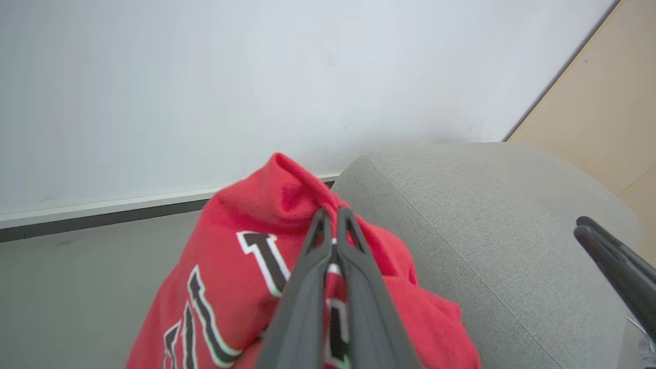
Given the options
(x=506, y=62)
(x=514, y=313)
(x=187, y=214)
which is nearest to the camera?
(x=514, y=313)

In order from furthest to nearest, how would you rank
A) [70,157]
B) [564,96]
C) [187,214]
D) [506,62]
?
[564,96] > [506,62] > [187,214] > [70,157]

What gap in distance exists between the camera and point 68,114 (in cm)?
39.9

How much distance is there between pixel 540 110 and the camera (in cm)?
120.0

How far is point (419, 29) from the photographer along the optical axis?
64.9 cm

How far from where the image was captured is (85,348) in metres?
0.406

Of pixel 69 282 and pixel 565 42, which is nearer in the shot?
pixel 69 282

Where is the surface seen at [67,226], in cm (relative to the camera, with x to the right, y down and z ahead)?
(-57.9, 6.7, 52.4)

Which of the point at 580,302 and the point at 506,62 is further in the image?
the point at 506,62

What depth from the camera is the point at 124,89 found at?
421 mm

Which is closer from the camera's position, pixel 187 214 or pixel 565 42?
pixel 187 214

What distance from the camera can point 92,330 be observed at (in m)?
0.427

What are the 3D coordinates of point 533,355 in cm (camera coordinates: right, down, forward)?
(27.5, 21.6, 31.9)

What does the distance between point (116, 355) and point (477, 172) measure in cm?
79.6

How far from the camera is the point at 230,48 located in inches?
18.25

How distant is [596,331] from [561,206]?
28.9 centimetres

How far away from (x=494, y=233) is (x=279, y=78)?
52.9 cm

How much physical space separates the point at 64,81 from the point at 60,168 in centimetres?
17.6

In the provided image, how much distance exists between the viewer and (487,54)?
85.4 centimetres

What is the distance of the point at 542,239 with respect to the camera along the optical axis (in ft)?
1.429

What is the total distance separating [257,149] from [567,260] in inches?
27.14

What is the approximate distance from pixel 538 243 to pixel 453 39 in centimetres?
63.3

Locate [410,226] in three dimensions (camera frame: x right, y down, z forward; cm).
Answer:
(14.6, 5.4, 44.5)
